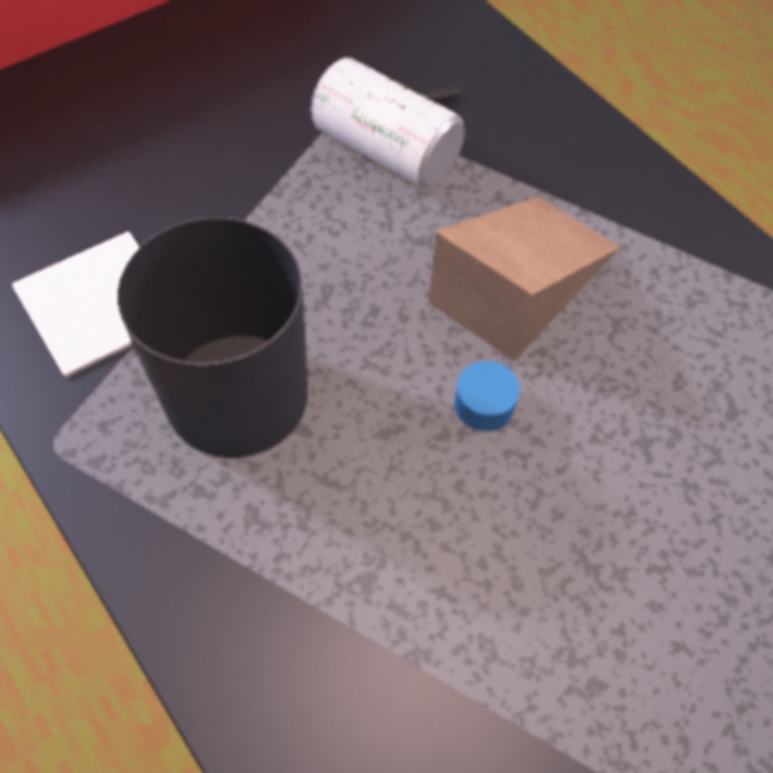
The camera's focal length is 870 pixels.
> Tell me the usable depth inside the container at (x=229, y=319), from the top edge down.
13 cm
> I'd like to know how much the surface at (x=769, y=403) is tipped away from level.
0°
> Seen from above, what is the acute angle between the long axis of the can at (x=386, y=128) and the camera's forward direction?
55°
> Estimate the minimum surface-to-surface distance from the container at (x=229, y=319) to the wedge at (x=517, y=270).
11 cm
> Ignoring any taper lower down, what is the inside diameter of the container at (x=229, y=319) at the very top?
11 cm
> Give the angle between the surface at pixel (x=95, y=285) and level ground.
0°
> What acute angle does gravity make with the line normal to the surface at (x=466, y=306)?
90°
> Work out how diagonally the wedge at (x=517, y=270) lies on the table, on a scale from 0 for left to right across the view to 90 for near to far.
50°
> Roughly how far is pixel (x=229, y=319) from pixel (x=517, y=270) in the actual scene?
22 cm
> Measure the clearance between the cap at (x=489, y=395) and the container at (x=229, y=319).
11 cm
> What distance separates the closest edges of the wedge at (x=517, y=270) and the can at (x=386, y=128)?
7 cm
